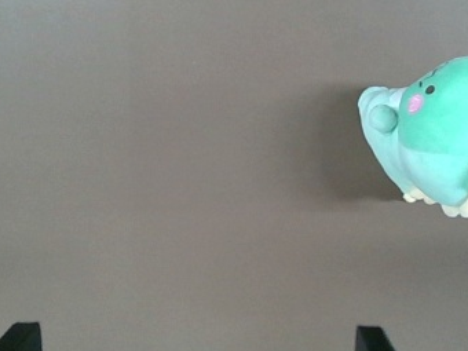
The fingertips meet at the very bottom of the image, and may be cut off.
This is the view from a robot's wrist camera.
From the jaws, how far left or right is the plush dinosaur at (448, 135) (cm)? 17.9 centimetres right
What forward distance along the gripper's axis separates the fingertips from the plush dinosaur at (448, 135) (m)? Approx. 0.261 metres
